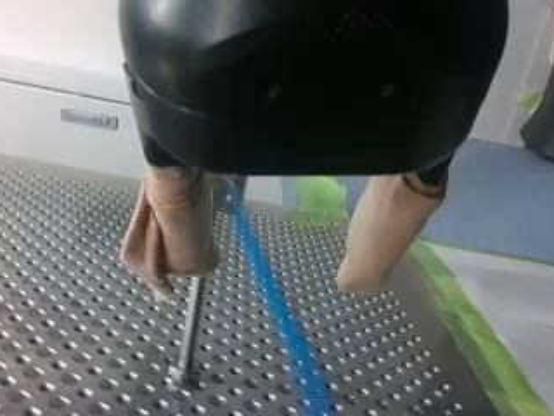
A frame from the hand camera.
<question>Work out how much farther point (x=47, y=106) lies from the camera than the thin metal post at (x=187, y=333) does. (in cm)</question>
<answer>roughly 77.0 cm</answer>
<question>What's the depth of point (x=37, y=285) in this frame (cm)?</question>
<answer>roughly 37.3 cm</answer>
<question>How far away does point (x=527, y=385) sit from the point where this was shot (cm)?</question>
<answer>roughly 40.2 cm</answer>
<question>For the log: distance between the thin metal post at (x=187, y=333) and point (x=478, y=193) (cm)?</question>
<answer>roughly 74.6 cm</answer>
<question>Could you estimate how far point (x=80, y=285) is from the camera (cm)?</question>
<answer>roughly 38.7 cm</answer>
